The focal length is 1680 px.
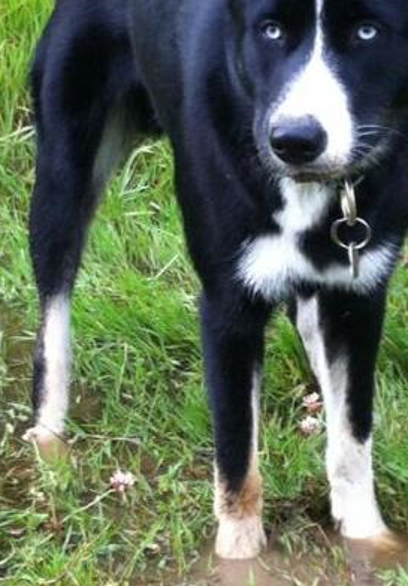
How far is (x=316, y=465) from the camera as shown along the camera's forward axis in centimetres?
374

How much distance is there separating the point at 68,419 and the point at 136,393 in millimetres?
182

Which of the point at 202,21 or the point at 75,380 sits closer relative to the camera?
the point at 202,21

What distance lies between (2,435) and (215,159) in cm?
96

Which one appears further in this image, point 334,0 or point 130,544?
point 130,544

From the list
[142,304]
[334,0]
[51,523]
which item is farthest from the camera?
[142,304]

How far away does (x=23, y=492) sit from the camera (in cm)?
368

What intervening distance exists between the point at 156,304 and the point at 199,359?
0.20m

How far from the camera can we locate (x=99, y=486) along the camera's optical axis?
3.72 metres

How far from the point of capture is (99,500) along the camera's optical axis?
11.8ft

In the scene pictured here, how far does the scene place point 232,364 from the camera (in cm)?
339

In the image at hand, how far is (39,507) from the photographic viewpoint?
3585mm

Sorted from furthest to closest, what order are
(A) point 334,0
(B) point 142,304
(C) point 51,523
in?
(B) point 142,304 > (C) point 51,523 > (A) point 334,0

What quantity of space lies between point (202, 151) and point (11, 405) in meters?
0.99

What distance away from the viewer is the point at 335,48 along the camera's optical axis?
2.93 meters

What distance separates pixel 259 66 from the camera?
3.02m

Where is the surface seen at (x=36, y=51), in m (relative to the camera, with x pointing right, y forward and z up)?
(-0.40, 4.00, 0.57)

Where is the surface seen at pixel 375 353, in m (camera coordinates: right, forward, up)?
(0.36, 3.52, -0.13)

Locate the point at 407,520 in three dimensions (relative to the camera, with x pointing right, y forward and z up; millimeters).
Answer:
(437, 3623, -490)

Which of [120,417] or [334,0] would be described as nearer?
[334,0]

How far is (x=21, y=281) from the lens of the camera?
440 cm

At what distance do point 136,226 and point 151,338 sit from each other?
0.50m

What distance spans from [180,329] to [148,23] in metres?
0.83
